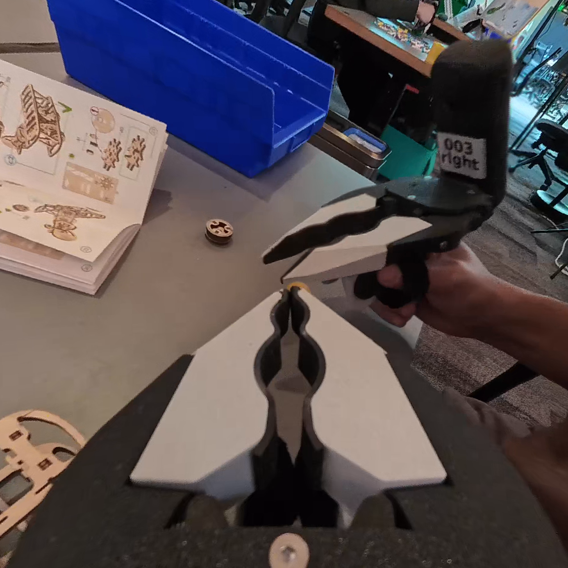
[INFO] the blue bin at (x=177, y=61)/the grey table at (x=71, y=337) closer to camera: grey table
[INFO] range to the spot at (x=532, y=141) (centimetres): 412.4
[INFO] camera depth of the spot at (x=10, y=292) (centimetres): 22.5
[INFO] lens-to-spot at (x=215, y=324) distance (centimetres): 25.8
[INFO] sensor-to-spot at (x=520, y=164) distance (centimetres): 359.7
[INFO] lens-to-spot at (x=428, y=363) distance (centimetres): 123.5
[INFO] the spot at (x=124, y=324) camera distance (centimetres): 23.4
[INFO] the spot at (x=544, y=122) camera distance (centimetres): 341.4
